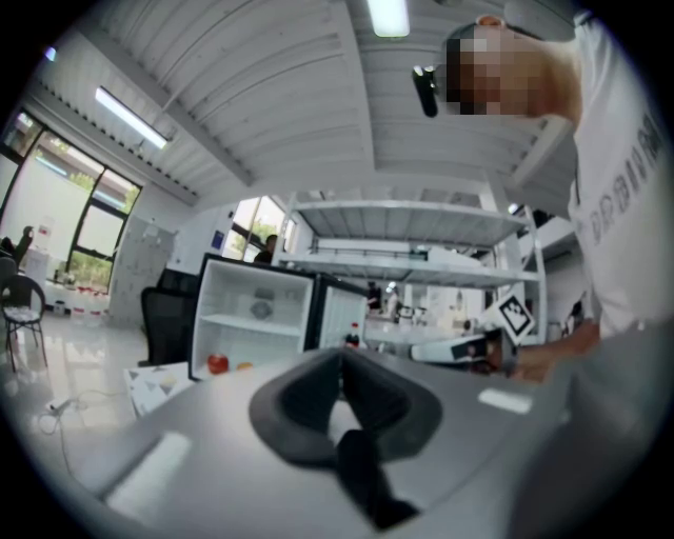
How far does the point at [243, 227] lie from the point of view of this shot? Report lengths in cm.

Approximately 424.6 cm.

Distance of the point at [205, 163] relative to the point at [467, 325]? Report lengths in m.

Approximately 3.274 m.

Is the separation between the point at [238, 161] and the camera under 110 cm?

No.

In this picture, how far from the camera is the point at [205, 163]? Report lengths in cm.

Approximately 176.9 cm.

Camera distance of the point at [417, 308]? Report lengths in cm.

Approximately 497.7 cm.

